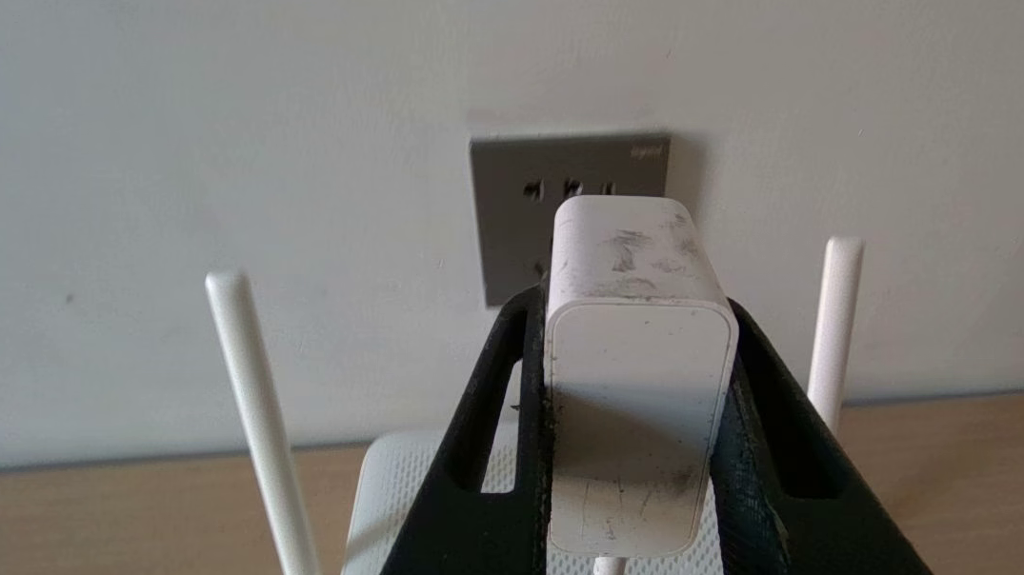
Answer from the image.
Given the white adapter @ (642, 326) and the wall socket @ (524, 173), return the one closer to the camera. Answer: the white adapter
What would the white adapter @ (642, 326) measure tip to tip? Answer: about 2.7 inches
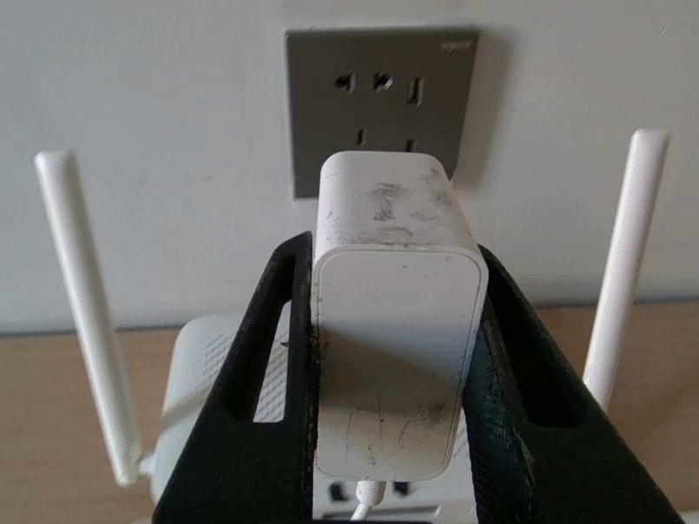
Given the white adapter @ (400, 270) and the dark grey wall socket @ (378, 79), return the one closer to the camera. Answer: the white adapter
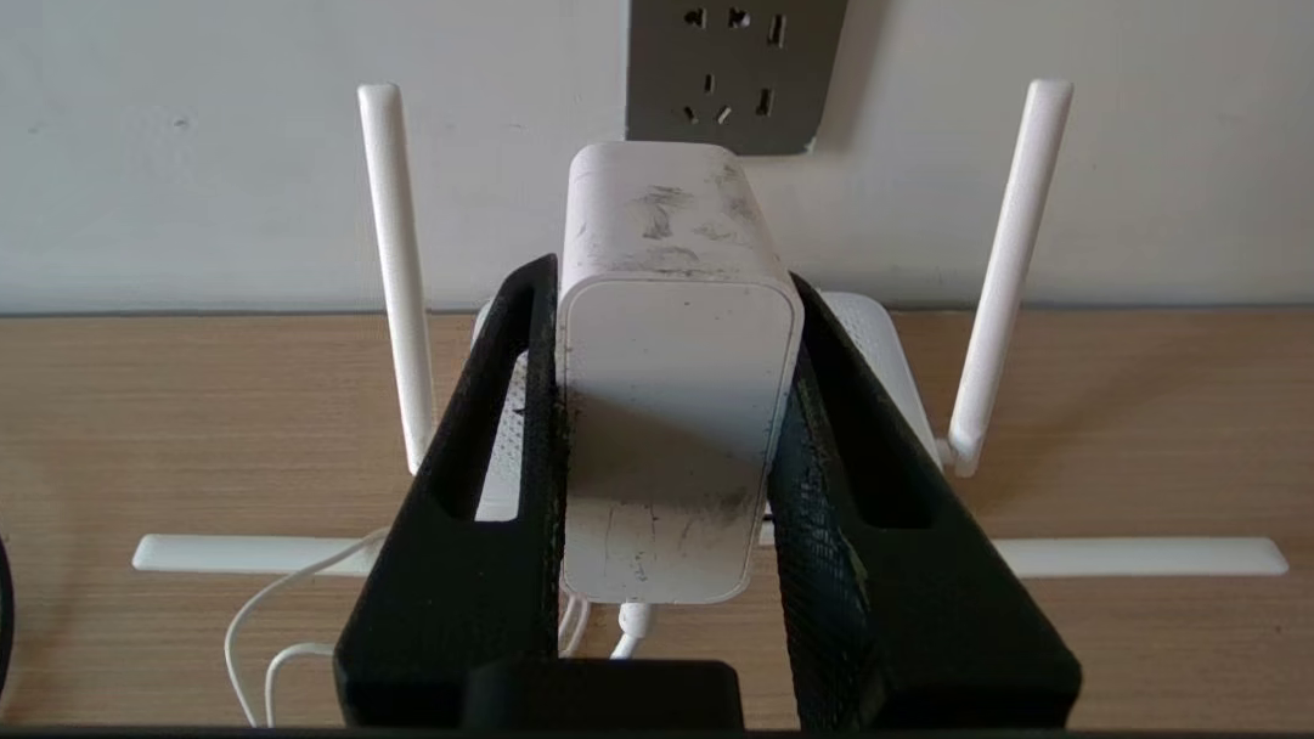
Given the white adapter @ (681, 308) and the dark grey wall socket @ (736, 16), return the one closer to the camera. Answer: the white adapter
